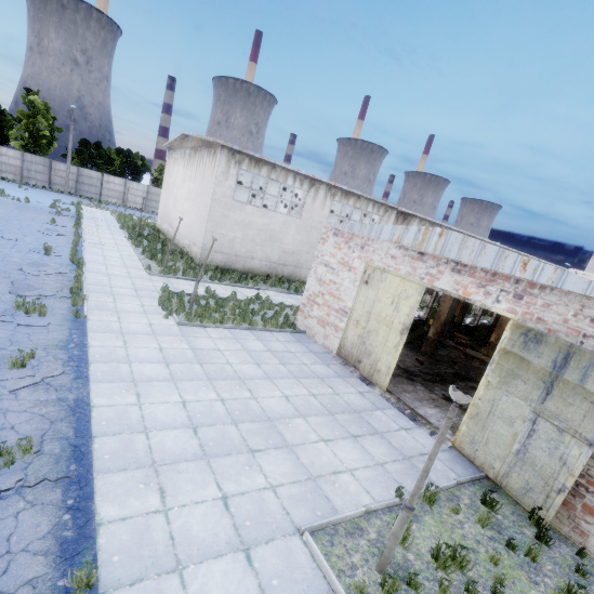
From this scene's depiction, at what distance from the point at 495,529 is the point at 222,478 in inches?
226

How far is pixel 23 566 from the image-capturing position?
4020 millimetres

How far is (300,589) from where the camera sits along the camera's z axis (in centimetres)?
475

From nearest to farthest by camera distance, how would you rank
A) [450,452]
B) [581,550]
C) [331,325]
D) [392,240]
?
[581,550] → [450,452] → [392,240] → [331,325]

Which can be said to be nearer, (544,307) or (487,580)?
(487,580)

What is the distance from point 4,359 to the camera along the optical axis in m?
7.83

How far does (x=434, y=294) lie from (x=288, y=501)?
17950mm

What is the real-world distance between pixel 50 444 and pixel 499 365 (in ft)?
33.4

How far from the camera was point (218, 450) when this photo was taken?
276 inches

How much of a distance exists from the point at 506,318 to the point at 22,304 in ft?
75.7

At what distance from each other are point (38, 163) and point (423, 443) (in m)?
53.2

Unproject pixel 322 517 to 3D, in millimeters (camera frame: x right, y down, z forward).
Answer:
(470, 4028, 6110)

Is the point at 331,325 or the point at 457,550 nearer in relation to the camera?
the point at 457,550

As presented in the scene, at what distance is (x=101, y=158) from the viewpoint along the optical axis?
48.0m

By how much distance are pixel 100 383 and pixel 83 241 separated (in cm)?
1707

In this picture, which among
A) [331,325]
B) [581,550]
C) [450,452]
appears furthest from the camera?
[331,325]

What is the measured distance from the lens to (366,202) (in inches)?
1150

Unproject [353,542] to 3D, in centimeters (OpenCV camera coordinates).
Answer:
(97, 424, 578)

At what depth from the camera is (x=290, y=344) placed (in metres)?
14.3

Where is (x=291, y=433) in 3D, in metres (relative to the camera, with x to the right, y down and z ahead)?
(-0.14, 3.36, 8.32)

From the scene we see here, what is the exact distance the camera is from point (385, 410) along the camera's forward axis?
35.8ft

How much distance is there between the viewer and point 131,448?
6.39 m
